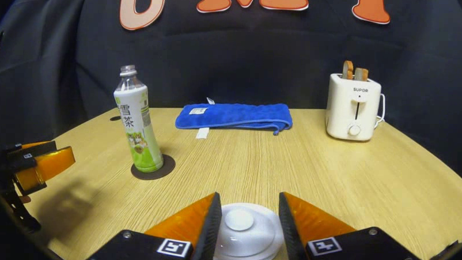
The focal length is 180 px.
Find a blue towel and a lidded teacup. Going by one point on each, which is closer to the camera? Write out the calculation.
Blue towel: at (234, 116), depth ≈ 56.2 cm
Lidded teacup: at (245, 236), depth ≈ 12.2 cm
Depths: 12.2 < 56.2
Closer: lidded teacup
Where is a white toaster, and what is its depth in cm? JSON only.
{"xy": [353, 106], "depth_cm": 40.3}
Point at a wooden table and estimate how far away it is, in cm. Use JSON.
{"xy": [372, 191], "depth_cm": 24.1}
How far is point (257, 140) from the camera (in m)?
0.48
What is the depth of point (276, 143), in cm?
45.2
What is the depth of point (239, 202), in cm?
25.3
